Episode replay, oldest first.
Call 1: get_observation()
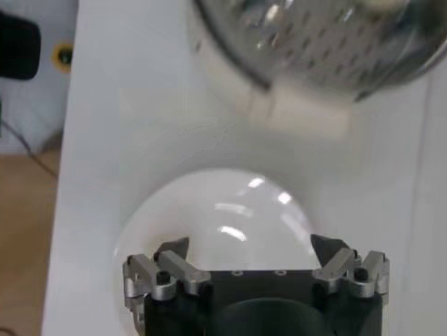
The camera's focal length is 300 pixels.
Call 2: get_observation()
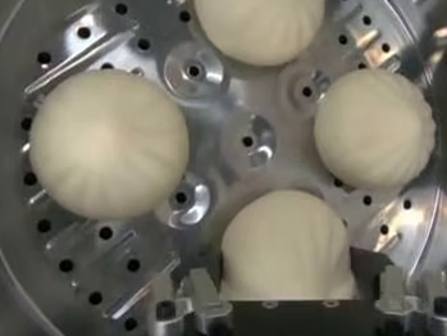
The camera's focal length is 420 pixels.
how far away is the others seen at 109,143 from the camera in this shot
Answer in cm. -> 19.6 cm
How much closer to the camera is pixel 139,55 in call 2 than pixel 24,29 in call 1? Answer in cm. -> 61.1 cm
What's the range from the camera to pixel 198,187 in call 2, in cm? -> 24.8 cm
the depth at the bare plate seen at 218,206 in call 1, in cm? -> 45.8 cm
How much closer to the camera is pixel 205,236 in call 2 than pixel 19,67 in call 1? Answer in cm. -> 61.6 cm
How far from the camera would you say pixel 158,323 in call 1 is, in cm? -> 13.8 cm
